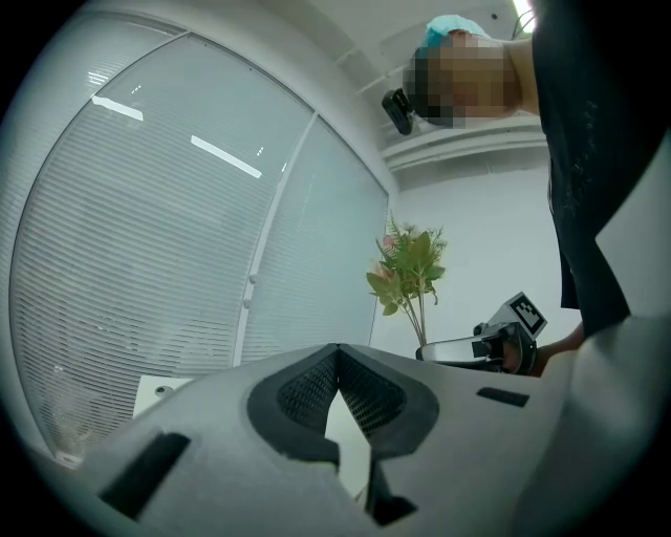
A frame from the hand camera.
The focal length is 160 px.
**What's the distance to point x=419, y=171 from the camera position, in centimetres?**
168.5 centimetres

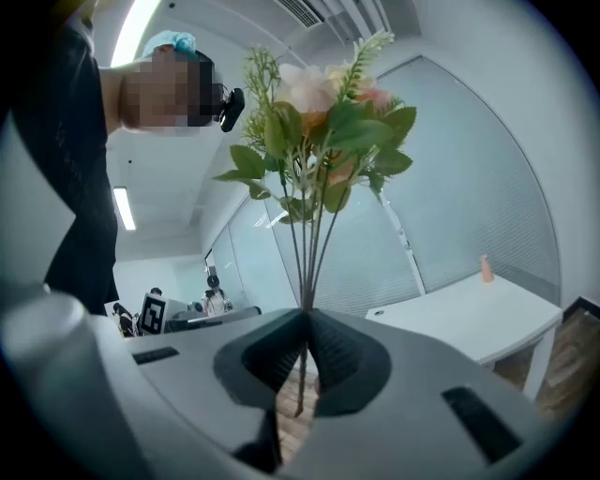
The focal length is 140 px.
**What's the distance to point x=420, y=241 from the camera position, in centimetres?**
72.5 centimetres

